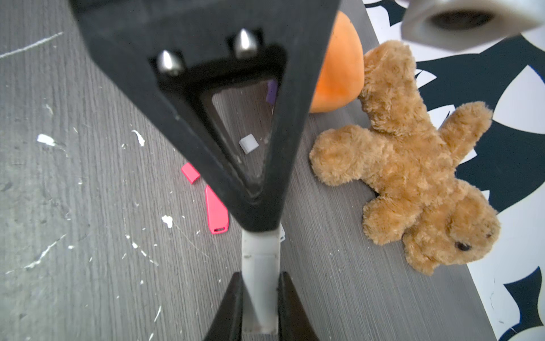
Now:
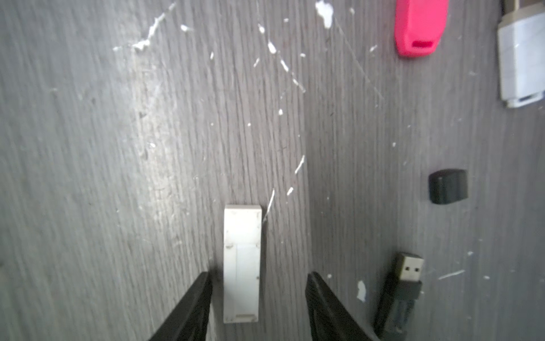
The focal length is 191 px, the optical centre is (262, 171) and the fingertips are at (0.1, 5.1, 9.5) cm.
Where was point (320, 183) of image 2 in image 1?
[174, 323]
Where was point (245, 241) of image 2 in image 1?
out of view
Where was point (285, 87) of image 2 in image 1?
[145, 265]
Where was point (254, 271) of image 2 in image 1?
out of view
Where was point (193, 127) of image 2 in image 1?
[69, 312]
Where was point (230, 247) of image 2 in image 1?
out of view
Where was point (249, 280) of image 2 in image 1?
out of view
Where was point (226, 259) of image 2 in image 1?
out of view
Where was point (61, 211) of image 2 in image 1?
out of view
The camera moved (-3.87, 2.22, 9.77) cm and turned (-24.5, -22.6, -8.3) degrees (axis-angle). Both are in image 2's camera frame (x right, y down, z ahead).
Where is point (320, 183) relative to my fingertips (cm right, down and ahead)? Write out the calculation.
In image 1: (174, 323)
Lens distortion: small
Without the rotation = (174, 323) rotated by (24.5, 22.6, 8.3) degrees = (253, 206)
Shift in x = 253 - 320 = -67 px
Pixels from centre = 253 - 262 = -9 px
Depth = (focal length * move right - pixels from centre * move ahead) / shift = (191 * (-3.87) - (-9) * 9.77) / (-67) = (-739.17 - (-87.93)) / (-67) = -651.24 / (-67) = 9.7 cm
Right of the camera = (x - centre x) * depth / focal length = (320 - 262) * 9.7 / 191 = 2.9 cm
Down from the camera = (y - centre y) * depth / focal length = (183 - 171) * 9.7 / 191 = 0.6 cm
From the fingertips = (right, down, depth) - fingertips = (2.9, 0.6, 9.7) - (0.1, 5.1, 9.5) = (2.8, -4.5, 0.2) cm
Is that point where the fingertips would close? no
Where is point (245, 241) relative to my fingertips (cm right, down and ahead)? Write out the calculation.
In image 1: out of view, so can't triangulate
Depth by eye: about 8.9 cm
Right of the camera: about -0.8 cm
Down from the camera: about 3.0 cm
From the fingertips = (right, down, depth) - fingertips = (-0.8, 3.0, 8.9) - (0.1, 5.1, 9.5) = (-0.9, -2.1, -0.6) cm
Is that point where the fingertips would close? no
